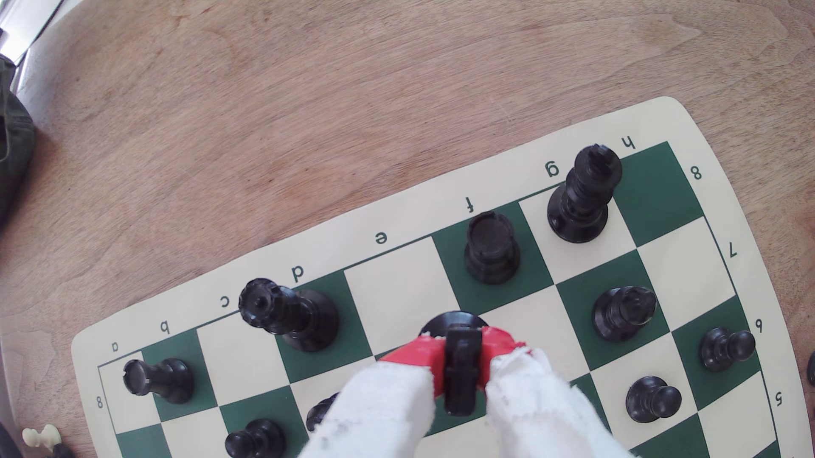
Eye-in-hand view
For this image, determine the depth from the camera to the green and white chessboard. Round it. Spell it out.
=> Eighteen centimetres
